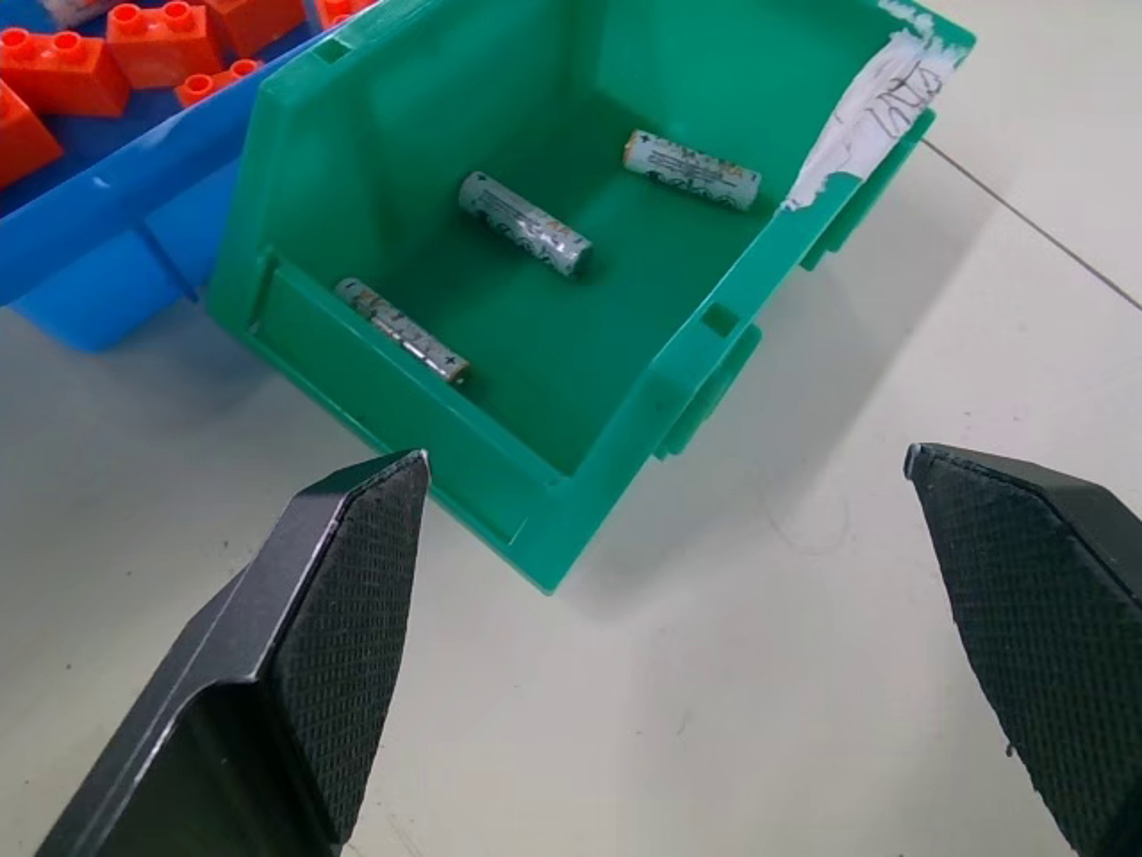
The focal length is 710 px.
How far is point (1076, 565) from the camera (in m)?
0.07
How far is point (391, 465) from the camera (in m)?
0.09
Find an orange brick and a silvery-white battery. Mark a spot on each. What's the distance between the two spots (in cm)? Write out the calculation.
Orange brick: pixel (161, 45), depth: about 23.4 cm
Silvery-white battery: pixel (548, 240), depth: about 24.1 cm
Gap in the image plane: about 14.5 cm
Depth gap = 24.1 - 23.4 = 0.7 cm
Total distance = sqrt(gap in the image plane^2 + depth gap^2) = sqrt(14.5^2 + 0.7^2) = 14.5 cm
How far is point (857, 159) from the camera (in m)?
0.18
